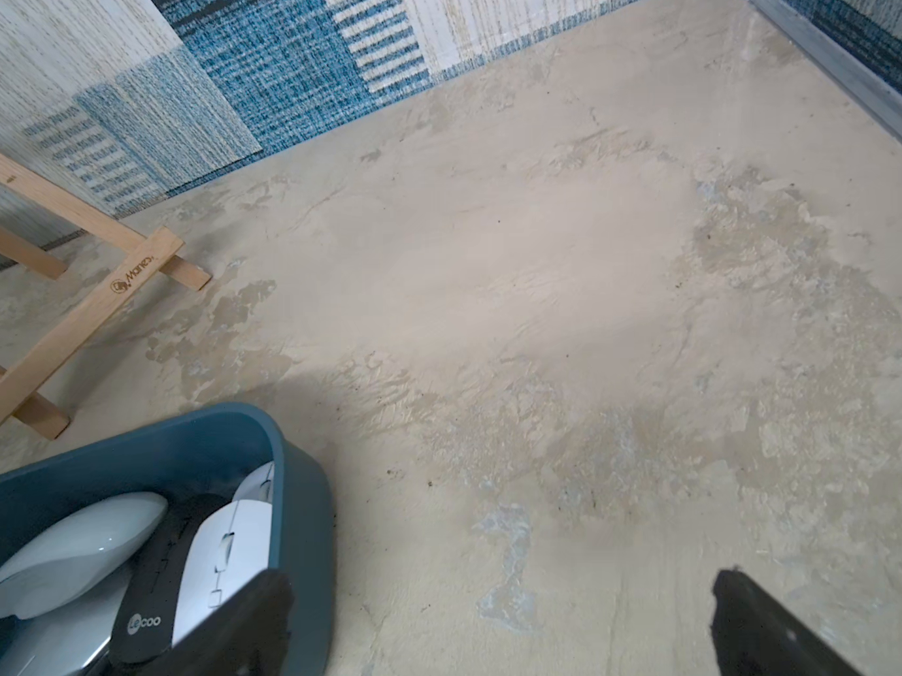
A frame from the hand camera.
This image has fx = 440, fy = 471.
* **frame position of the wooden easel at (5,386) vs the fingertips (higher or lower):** Higher
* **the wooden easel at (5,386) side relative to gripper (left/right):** Left
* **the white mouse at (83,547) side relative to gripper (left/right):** Left
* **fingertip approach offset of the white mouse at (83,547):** 117 millimetres
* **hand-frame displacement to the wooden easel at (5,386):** 372 millimetres to the left, 82 millimetres down, 216 millimetres forward
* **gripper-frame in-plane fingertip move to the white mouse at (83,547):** 246 millimetres to the left, 124 millimetres down
